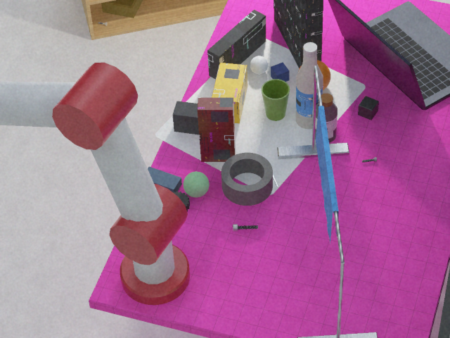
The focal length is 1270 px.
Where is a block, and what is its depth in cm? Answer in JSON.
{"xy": [368, 108], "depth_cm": 290.6}
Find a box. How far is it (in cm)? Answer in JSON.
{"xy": [232, 86], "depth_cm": 291.5}
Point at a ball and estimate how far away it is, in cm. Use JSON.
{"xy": [259, 65], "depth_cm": 300.5}
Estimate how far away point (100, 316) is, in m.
3.344
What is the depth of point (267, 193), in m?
2.780
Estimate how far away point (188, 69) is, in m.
3.926
